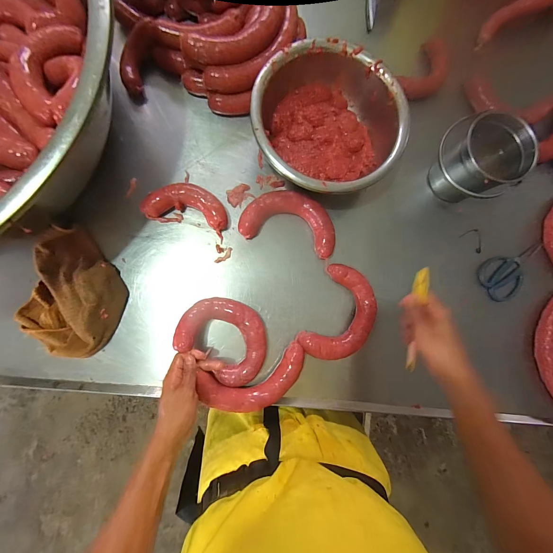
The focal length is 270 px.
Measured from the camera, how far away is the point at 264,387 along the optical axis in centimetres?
50.2

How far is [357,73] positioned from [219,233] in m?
0.410

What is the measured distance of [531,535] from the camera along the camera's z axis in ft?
0.949

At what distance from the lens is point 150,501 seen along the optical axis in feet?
1.112

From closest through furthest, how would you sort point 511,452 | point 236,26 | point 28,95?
point 511,452
point 28,95
point 236,26

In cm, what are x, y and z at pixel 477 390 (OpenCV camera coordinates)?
(26.1, 14.8, 35.0)

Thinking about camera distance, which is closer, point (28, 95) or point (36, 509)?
point (28, 95)

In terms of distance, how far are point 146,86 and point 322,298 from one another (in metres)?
0.583

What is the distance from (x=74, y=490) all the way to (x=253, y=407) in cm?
125.8

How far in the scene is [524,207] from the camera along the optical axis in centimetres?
61.1

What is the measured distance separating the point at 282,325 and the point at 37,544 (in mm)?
1537

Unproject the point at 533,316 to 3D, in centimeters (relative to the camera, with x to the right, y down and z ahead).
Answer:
(57.5, 8.8, 60.5)

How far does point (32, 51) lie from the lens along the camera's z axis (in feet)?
1.356

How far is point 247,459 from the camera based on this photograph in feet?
1.380

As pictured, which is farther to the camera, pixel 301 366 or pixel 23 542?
pixel 23 542

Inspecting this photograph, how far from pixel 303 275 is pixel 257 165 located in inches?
10.03

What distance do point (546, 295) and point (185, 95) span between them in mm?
909

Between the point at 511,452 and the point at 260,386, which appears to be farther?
the point at 260,386

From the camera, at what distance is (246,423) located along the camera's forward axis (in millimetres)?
526

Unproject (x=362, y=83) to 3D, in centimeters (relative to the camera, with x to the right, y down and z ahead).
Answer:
(17.1, -38.1, 53.3)

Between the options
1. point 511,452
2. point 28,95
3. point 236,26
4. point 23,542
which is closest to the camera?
point 511,452

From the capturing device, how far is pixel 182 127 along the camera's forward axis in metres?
0.578

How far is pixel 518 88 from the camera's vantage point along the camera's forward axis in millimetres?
705
